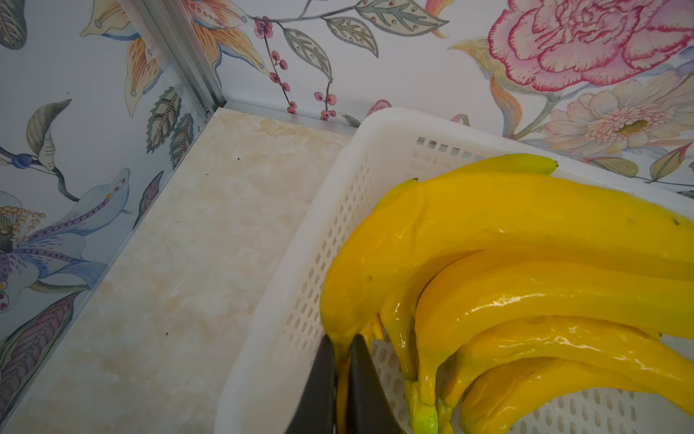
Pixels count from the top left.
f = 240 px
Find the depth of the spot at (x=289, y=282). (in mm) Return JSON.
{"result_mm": 152}
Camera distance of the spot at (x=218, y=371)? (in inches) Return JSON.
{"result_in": 8.7}
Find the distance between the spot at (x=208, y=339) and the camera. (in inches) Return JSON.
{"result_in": 9.2}
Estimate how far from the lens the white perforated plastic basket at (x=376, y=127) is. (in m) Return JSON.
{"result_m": 0.212}
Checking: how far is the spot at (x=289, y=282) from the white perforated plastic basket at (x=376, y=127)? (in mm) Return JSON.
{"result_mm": 140}
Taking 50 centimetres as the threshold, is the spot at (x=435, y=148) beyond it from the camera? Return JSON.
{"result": false}
